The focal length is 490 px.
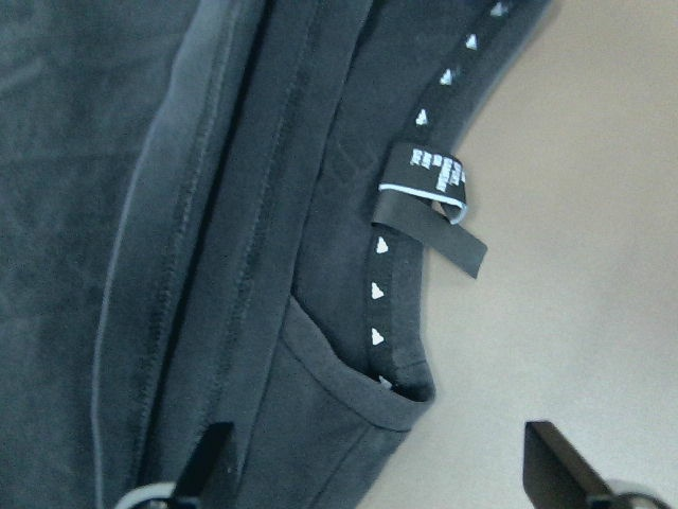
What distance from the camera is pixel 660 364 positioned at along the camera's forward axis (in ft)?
0.713

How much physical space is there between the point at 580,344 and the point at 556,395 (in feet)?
0.080

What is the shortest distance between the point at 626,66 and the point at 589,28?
0.025m

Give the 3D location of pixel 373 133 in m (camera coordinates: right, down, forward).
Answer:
(0.014, -0.051, 0.209)

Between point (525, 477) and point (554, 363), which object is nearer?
point (525, 477)

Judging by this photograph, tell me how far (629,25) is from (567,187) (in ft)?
0.295

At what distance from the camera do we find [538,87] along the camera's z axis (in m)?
0.225

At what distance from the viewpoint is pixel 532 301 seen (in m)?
0.214

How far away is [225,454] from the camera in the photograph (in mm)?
124

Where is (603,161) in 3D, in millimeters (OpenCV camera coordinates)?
(120, -41, 223)

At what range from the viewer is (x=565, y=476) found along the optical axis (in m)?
0.111

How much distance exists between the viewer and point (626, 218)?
0.725ft

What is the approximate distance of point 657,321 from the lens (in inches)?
8.63

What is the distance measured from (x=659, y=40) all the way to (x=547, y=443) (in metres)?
0.215

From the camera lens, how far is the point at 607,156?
0.224 m

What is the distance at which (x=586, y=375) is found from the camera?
0.700 ft

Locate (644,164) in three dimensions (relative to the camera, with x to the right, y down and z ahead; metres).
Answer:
(0.140, -0.041, 0.225)

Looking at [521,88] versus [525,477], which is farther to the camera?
[521,88]

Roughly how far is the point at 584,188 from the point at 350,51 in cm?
12.0

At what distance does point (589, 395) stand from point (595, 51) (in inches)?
6.23
